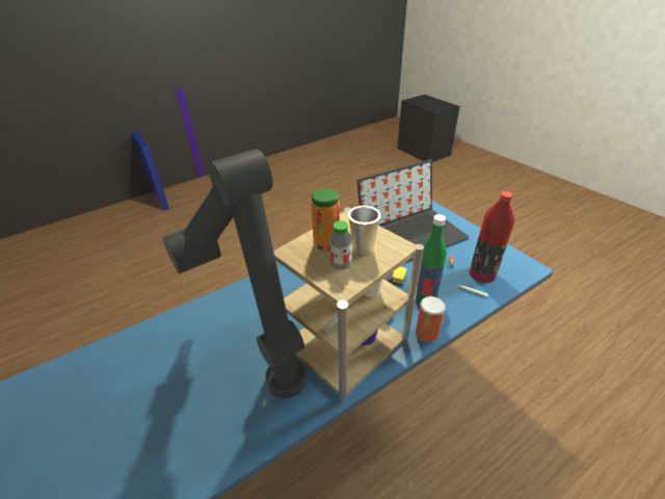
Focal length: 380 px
- How far away does the bottle at <432, 262> sit from the point where this was shot?
- 107.5 centimetres.
- Give me the range from the camera to the point at <74, 357>.
- 105.5 centimetres.
- In the actual world, the cup at <364, 230> is how far from the bottle at <432, 262>?
- 37.0 centimetres.
- I need the actual distance from the point at <74, 357> to the jar at <324, 216>, not the on-screen one.
- 83.3 centimetres.
- Measure the straight-line distance from the point at <380, 225> to the point at <269, 338>.
- 79.5 centimetres.
- Checking: how far is the point at <269, 338> from my camera right now?
- 84.2 centimetres.
- How much depth separates the cup at <364, 230> from the point at <407, 186>?
- 70.5 centimetres.
